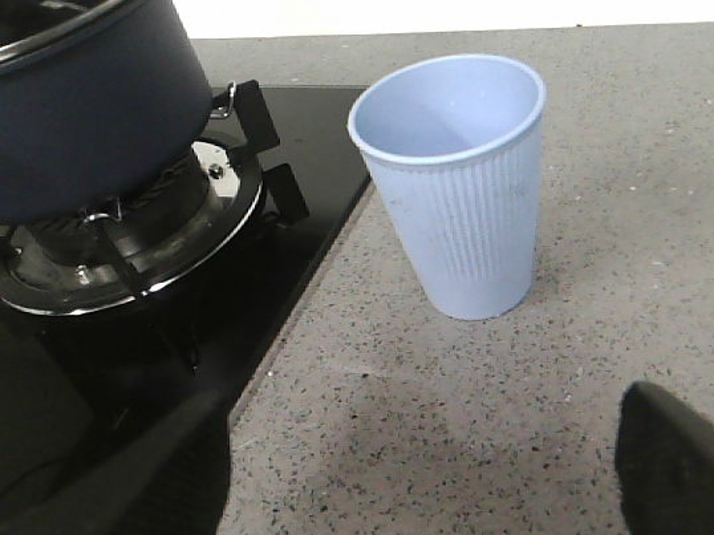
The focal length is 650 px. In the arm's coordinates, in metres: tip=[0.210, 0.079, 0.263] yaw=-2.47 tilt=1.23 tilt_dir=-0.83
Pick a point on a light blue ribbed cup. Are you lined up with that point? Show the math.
Light blue ribbed cup: pixel (458, 205)
Where the gripper would land if lowered vertically: below the image
Error right in the image: about 0.003 m
Error up in the image: about 0.140 m
Image right, in the arm's axes = (cos(yaw), sin(yaw)) = (cos(-2.47), sin(-2.47)) = (-0.783, -0.622)
Image up, in the arm's axes = (-sin(yaw), cos(yaw)) = (0.622, -0.783)
Move = error right * image right + error up * image up = 0.003 * (-0.783, -0.622) + 0.140 * (0.622, -0.783) = (0.085, -0.111) m
New position = tip + move = (0.210, 0.079) + (0.085, -0.111) = (0.295, -0.032) m
Length of the move = sqrt(0.085^2 + (-0.111)^2) = 0.140 m
Lined up (within 0.02 m)? 0.140 >= 0.02, so no
